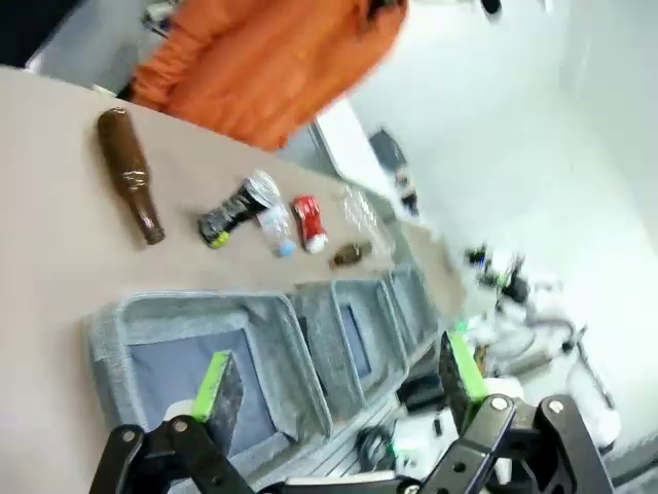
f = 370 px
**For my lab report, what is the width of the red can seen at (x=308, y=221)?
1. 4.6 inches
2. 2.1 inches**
2.

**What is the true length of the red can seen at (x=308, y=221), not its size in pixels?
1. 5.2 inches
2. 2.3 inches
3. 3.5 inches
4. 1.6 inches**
1.

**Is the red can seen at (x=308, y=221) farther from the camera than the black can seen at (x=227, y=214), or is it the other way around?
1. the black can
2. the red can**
2.

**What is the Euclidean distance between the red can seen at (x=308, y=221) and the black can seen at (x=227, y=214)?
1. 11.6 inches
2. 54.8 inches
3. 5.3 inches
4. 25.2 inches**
1.

